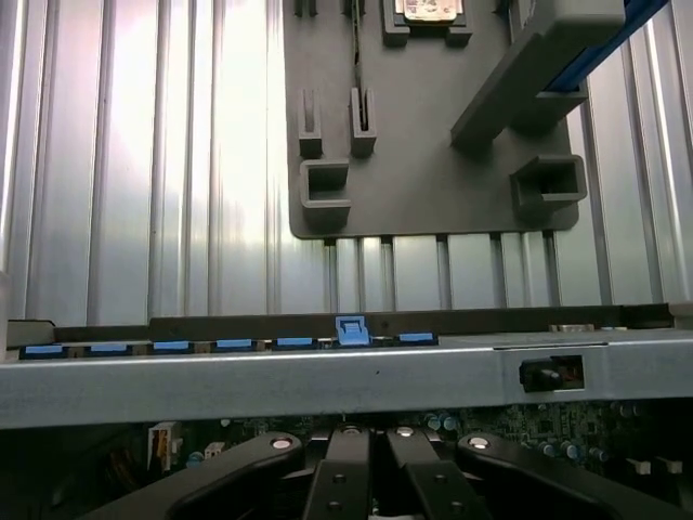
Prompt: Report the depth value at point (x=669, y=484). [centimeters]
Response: 27 centimeters

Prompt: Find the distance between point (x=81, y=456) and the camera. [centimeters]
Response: 19 centimeters

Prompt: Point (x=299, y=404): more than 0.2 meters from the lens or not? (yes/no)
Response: no

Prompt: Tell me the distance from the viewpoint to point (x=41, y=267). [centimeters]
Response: 29 centimeters

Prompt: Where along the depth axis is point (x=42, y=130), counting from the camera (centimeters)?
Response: 30 centimeters

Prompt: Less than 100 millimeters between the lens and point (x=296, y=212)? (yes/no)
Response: no

